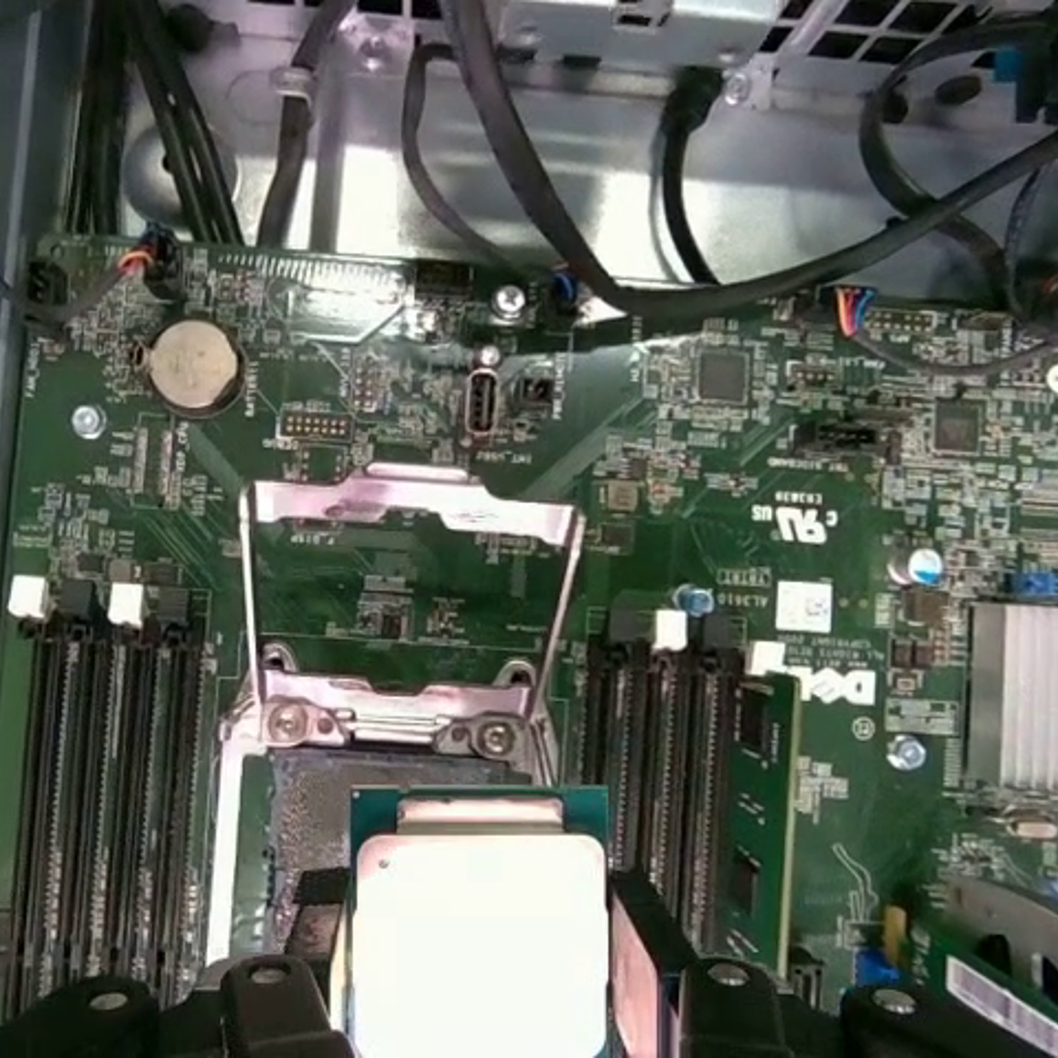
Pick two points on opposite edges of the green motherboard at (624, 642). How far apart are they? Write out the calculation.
True size ≈ 22.5 cm
Edge pixels: (1, 642), (970, 642)
Size in pixels = 970 − 1 = 969 px
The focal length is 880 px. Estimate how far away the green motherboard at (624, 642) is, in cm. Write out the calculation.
Depth = focal length × true size / size in pixels = 880 × 22.5 / 969 = 20.4 cm
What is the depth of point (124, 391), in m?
0.201
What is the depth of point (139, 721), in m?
0.194
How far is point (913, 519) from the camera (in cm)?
20.7
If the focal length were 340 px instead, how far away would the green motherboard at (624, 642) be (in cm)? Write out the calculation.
Depth = focal length × true size / size in pixels = 340 × 22.5 / 969 = 7.9 cm
